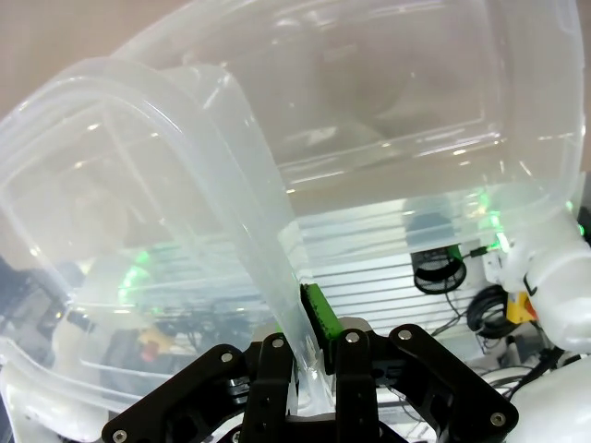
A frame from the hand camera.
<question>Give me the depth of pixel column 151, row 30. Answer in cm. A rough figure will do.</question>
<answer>25 centimeters</answer>
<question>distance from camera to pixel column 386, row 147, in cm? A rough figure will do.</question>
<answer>30 centimeters</answer>
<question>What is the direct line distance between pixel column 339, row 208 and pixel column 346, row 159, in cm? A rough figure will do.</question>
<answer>6 centimeters</answer>
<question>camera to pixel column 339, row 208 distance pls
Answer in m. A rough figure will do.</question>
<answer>0.35 meters</answer>
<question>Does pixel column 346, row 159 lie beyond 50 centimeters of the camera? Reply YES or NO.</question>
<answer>NO</answer>
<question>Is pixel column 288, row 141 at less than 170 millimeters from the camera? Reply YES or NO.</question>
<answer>NO</answer>
